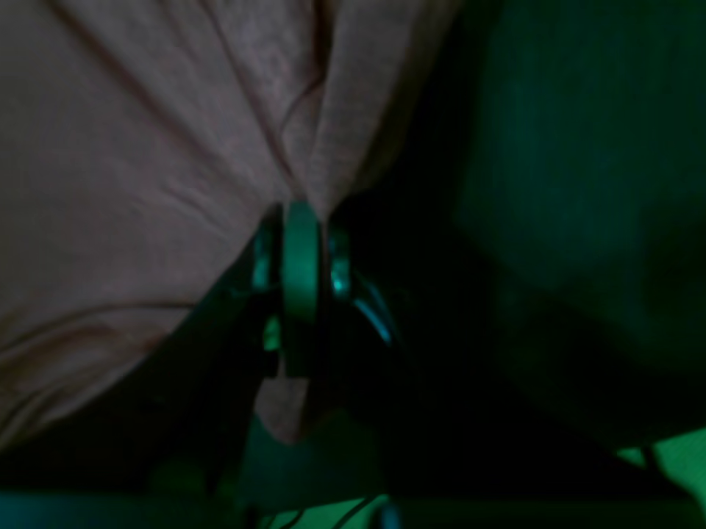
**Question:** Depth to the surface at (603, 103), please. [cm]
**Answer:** Around 11.2cm

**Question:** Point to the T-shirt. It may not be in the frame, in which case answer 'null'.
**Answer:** (61, 183)

